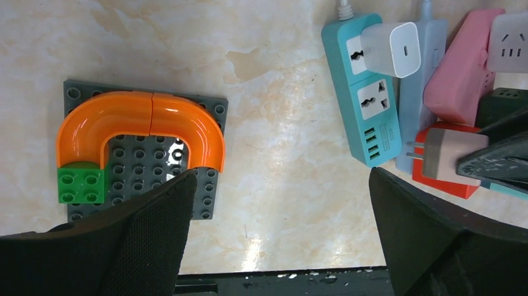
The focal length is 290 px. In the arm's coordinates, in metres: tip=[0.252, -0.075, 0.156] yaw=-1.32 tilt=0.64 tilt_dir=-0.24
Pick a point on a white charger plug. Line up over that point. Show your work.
White charger plug: pixel (390, 39)
Spot straight below the gripper: (235, 114)
Gap right in the picture ≈ 0.112 m
Gap up in the picture ≈ 0.070 m
Picture right, in the arm's axes = (cos(yaw), sin(yaw)) = (cos(-1.32), sin(-1.32)) = (0.248, -0.969)
Picture up, in the arm's axes = (-sin(yaw), cos(yaw)) = (0.969, 0.248)
Move = gap right × picture right + gap up × picture up = 0.112 × (0.248, -0.969) + 0.070 × (0.969, 0.248) = (0.096, -0.091) m
New position = tip + move = (0.252, -0.075) + (0.096, -0.091) = (0.348, -0.166) m
Distance to move = √(0.096² + (-0.091)²) = 0.132 m
Already lined up (within 0.02 m)? 0.132 ≥ 0.02, so no
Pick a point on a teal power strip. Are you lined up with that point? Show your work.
Teal power strip: pixel (363, 86)
Spot straight below the gripper: (235, 114)
Gap right in the picture ≈ 0.120 m
Gap up in the picture ≈ 0.027 m
Picture right, in the arm's axes = (cos(yaw), sin(yaw)) = (cos(-1.32), sin(-1.32)) = (0.248, -0.969)
Picture up, in the arm's axes = (-sin(yaw), cos(yaw)) = (0.969, 0.248)
Move = gap right × picture right + gap up × picture up = 0.120 × (0.248, -0.969) + 0.027 × (0.969, 0.248) = (0.056, -0.110) m
New position = tip + move = (0.252, -0.075) + (0.056, -0.110) = (0.308, -0.185) m
Distance to move = √(0.056² + (-0.110)²) = 0.123 m
Lined up (within 0.02 m)? 0.123 ≥ 0.02, so no
